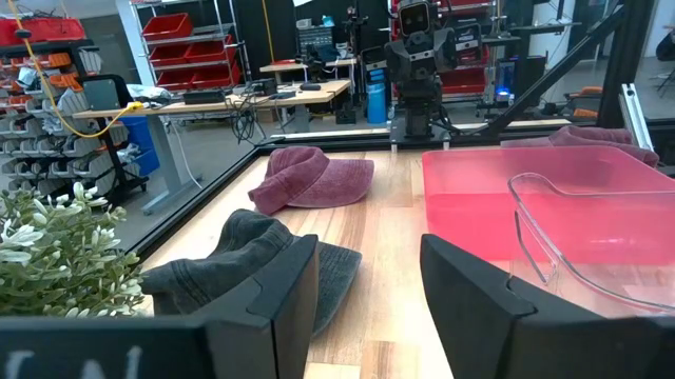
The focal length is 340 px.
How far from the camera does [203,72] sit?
3.551 metres

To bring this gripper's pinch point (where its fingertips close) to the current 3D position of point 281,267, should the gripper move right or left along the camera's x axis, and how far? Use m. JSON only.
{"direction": "left", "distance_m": 0.024}

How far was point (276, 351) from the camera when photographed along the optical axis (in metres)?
0.061

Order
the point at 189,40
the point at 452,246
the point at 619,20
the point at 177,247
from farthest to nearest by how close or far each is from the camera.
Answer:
the point at 189,40 > the point at 619,20 > the point at 177,247 > the point at 452,246

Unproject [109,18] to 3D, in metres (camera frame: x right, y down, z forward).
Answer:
(-2.385, -1.796, 3.480)

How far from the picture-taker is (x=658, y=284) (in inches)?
12.29

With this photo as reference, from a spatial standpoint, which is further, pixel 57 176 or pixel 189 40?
pixel 189 40

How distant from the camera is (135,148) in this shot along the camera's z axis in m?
2.633

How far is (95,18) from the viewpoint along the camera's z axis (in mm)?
3426

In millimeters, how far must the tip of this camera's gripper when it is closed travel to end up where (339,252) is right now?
278

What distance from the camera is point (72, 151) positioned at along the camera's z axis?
7.244 feet

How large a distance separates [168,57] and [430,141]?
3.716m

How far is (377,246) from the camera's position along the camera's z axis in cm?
41.8

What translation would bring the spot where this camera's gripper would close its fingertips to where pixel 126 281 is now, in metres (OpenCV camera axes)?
(-0.134, 0.033, 0.086)

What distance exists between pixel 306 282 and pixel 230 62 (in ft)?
12.557

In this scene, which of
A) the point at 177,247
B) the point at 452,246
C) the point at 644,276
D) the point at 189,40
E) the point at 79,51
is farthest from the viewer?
the point at 189,40

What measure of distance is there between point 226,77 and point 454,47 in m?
3.488

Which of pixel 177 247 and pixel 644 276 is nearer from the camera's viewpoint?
pixel 644 276

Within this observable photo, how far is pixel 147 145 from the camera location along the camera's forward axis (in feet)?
8.928

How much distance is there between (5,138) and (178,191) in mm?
1182

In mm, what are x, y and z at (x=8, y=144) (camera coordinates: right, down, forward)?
(-2301, -331, 2347)

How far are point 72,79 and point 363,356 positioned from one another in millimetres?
2764

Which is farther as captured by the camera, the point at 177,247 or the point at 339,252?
the point at 177,247

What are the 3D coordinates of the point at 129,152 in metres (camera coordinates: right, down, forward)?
(-1.602, -0.306, 2.569)

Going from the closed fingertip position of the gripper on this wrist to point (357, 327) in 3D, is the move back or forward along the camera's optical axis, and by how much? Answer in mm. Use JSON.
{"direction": "forward", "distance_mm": 195}

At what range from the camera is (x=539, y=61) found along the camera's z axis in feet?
10.902

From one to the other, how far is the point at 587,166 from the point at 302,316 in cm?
51.6
